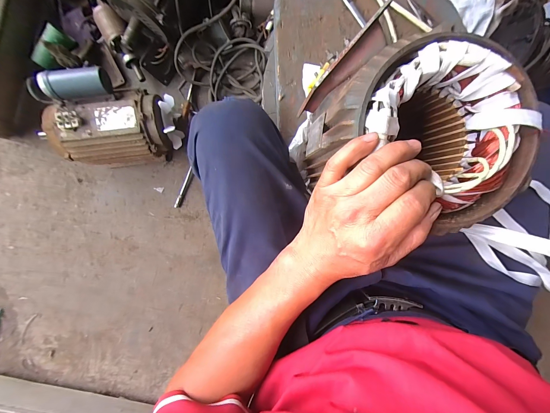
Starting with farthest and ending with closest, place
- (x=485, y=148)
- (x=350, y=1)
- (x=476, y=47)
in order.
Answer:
1. (x=350, y=1)
2. (x=485, y=148)
3. (x=476, y=47)

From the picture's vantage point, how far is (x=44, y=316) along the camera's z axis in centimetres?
76.6

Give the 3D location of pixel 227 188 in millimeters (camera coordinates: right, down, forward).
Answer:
(-59, -23, 304)

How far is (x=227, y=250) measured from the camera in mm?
334

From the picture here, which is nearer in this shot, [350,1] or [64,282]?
[350,1]

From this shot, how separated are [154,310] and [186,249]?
0.734 ft

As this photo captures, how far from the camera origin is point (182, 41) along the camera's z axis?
622mm

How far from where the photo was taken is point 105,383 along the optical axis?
0.776 meters

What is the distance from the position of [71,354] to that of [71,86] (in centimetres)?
80.9

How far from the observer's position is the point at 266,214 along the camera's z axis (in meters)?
0.316

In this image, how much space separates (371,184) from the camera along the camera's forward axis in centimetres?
18.9

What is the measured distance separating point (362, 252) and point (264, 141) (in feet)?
0.622

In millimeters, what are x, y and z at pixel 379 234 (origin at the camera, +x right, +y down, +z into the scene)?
(78, 21, 180)

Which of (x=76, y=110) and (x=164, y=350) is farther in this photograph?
(x=164, y=350)

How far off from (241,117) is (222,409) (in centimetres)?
32.8

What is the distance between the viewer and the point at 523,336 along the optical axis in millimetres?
324

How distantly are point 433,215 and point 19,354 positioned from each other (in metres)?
1.178

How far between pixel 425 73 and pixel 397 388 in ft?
0.910

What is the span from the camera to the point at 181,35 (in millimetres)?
609

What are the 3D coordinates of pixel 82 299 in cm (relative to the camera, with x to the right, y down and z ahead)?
(-60.9, 29.2, 76.3)

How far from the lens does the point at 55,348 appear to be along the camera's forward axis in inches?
30.33

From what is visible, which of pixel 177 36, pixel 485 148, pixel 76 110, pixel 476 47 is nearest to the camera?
pixel 476 47

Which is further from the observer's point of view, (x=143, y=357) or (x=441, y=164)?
(x=143, y=357)
